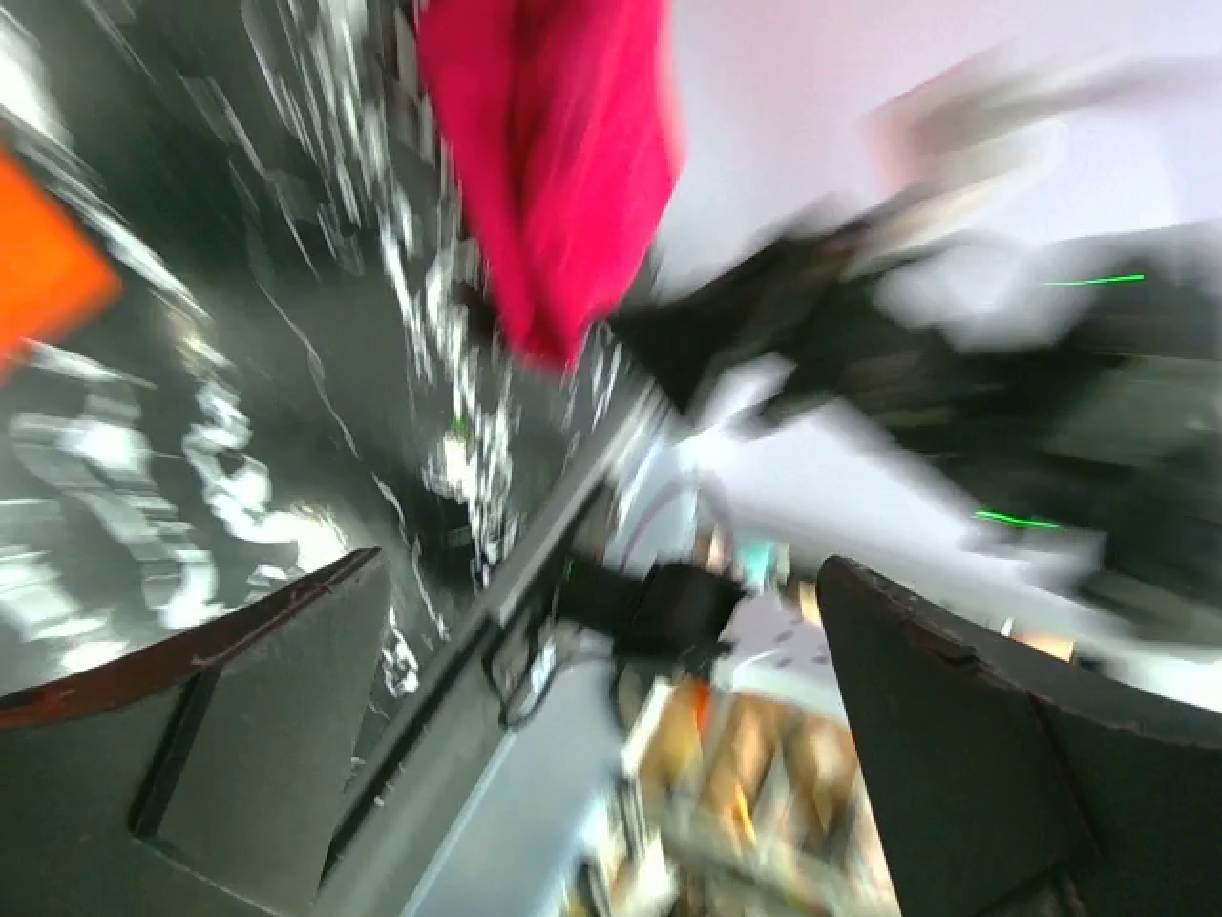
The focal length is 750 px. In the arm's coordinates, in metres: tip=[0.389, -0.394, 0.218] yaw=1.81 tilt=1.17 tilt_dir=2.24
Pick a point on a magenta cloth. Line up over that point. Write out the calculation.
Magenta cloth: at (548, 90)
Spot straight below the gripper: (26, 399)
Error right in the image ≈ 0.245 m
Error up in the image ≈ 0.082 m
Image right, in the arm's axes = (cos(yaw), sin(yaw)) = (cos(1.81), sin(1.81)) = (-0.237, 0.972)
Image up, in the arm's axes = (-sin(yaw), cos(yaw)) = (-0.972, -0.237)
Move = error right × image right + error up × image up = 0.245 × (-0.237, 0.972) + 0.082 × (-0.972, -0.237) = (-0.138, 0.219) m
Target = tip + move = (0.389, -0.394) + (-0.138, 0.219) = (0.251, -0.175) m
Distance to move = √((-0.138)² + 0.219²) = 0.259 m
Already lined up (within 0.02 m)? 0.259 ≥ 0.02, so no
